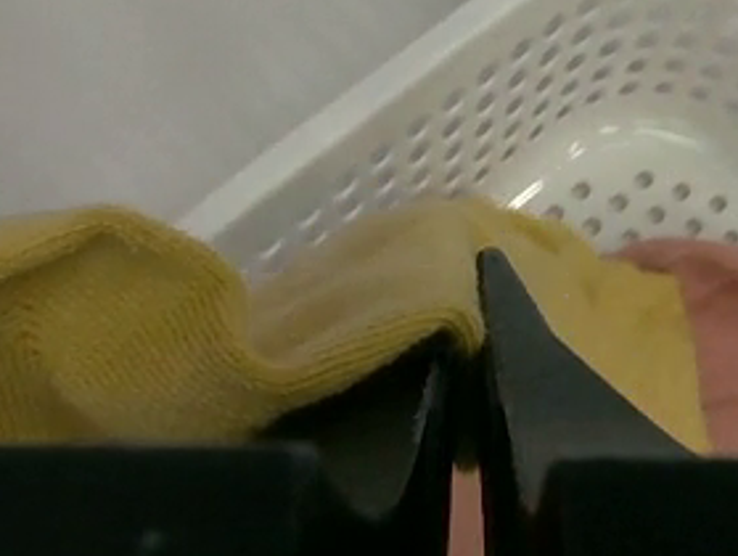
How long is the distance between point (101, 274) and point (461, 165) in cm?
19.0

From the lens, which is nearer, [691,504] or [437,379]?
[691,504]

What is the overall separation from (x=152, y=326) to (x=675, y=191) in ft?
0.798

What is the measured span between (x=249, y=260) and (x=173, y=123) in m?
0.102

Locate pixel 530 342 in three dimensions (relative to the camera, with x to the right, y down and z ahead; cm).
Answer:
(1.6, 0.6, 10.6)

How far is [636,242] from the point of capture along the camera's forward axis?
0.290 metres

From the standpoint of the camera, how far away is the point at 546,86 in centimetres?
28.6

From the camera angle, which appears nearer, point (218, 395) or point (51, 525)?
point (51, 525)

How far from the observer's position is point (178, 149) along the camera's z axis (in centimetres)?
33.0

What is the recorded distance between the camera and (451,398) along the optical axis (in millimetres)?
92

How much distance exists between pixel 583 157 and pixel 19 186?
0.173 metres

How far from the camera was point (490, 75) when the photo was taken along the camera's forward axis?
0.864 ft

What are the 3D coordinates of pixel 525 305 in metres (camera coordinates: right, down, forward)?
(0.018, 0.003, 0.119)

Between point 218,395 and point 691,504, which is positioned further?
point 218,395

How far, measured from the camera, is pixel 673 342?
11.09 inches

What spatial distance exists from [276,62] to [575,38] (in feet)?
0.348

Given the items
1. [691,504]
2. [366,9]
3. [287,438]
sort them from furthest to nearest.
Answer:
[366,9] > [287,438] > [691,504]

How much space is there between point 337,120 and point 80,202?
0.395 feet

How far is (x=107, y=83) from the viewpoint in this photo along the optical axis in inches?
13.26

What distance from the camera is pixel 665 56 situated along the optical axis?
0.295m

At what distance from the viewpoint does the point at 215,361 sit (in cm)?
10.2

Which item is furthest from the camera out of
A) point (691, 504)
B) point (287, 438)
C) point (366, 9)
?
point (366, 9)

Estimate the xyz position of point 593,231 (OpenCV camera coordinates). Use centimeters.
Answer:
(6.9, -1.4, 31.2)
